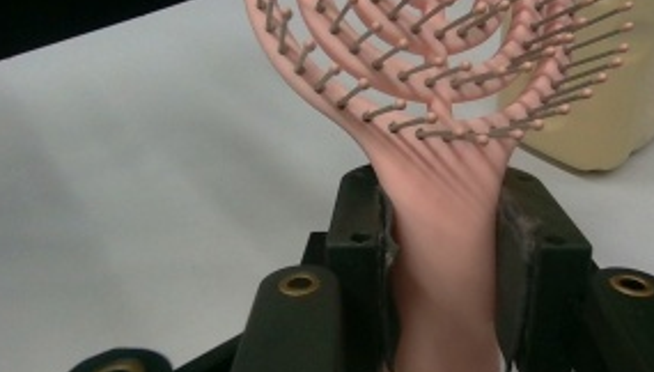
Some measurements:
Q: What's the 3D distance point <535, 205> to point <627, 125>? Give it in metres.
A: about 0.196 metres
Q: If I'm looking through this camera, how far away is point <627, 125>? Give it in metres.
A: about 0.237 metres
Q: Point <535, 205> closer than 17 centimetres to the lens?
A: yes
